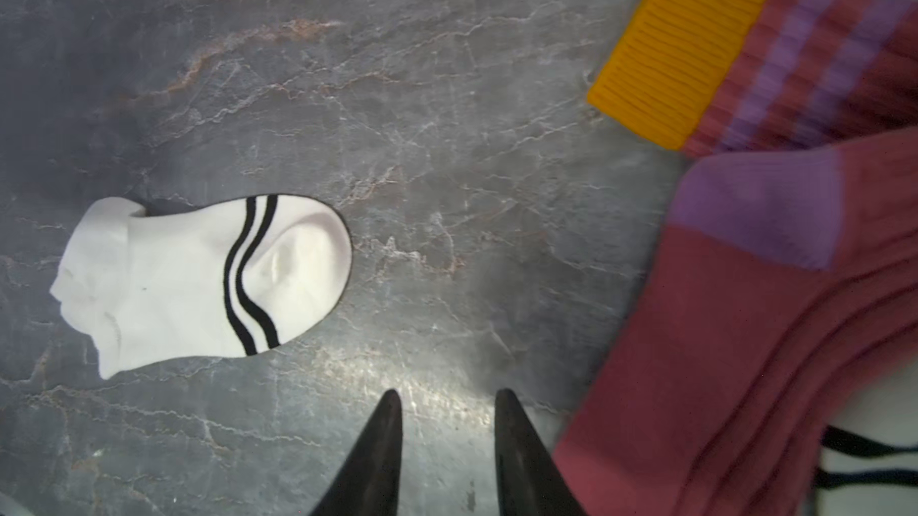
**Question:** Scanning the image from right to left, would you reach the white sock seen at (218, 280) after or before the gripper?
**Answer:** After.

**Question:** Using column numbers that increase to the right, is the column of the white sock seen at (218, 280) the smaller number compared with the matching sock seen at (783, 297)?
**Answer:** Yes.

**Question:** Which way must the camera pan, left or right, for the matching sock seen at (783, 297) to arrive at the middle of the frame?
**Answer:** Right.

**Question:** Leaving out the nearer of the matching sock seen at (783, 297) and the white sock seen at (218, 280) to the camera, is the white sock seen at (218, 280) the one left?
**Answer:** Yes.

